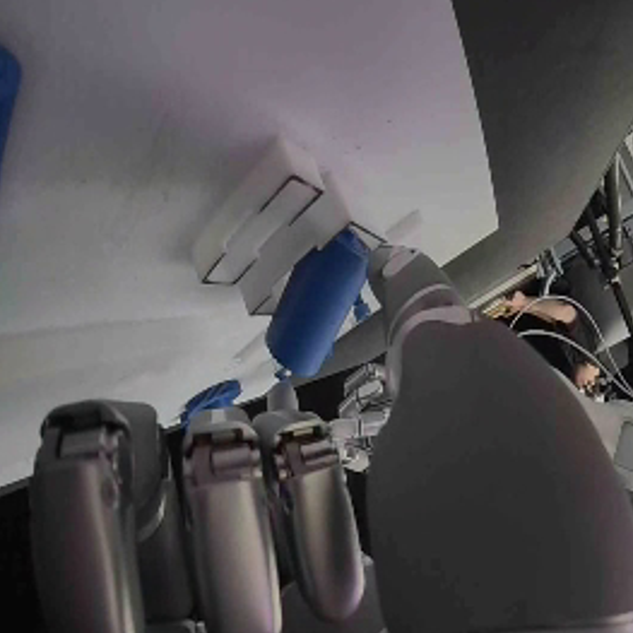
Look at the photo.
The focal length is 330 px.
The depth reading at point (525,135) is 16.6cm.
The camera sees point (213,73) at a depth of 7.6cm.
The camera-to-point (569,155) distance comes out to 21.1cm.
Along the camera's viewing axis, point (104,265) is 11.1cm out.
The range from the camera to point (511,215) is 29.4cm.
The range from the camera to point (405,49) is 9.1cm.
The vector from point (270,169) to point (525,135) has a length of 16.4cm.
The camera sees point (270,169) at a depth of 10.8cm.
